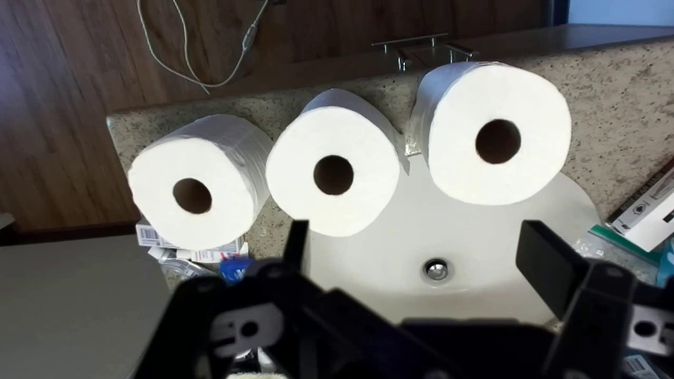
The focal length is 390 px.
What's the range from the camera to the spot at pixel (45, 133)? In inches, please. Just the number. 59.2
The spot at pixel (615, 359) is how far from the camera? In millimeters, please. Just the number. 73
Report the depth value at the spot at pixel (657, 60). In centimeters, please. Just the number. 42.6
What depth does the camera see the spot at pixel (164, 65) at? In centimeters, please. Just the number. 135.5
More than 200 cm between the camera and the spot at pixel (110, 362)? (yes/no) no
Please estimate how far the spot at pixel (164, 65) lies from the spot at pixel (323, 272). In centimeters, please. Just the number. 111.7
